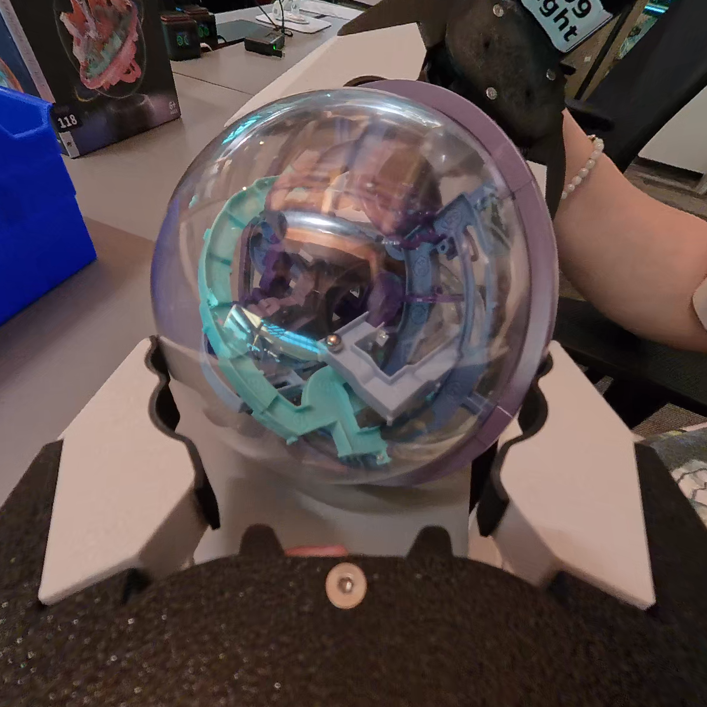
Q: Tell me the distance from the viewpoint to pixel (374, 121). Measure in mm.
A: The camera is 102 mm from pixel (374, 121).
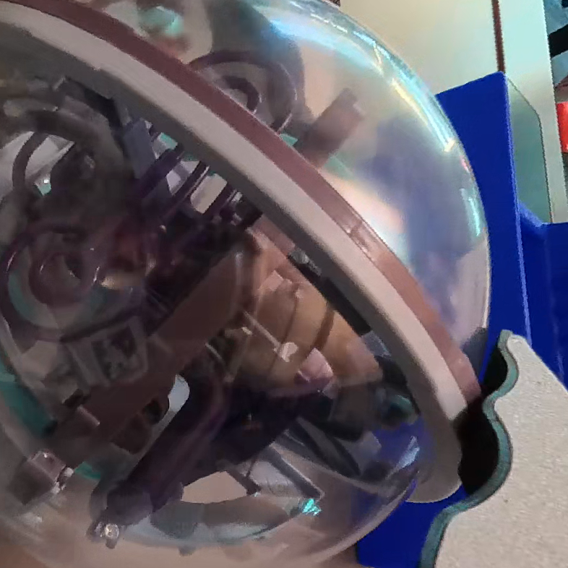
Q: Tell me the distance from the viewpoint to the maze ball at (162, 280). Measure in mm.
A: The camera is 98 mm from the maze ball at (162, 280).
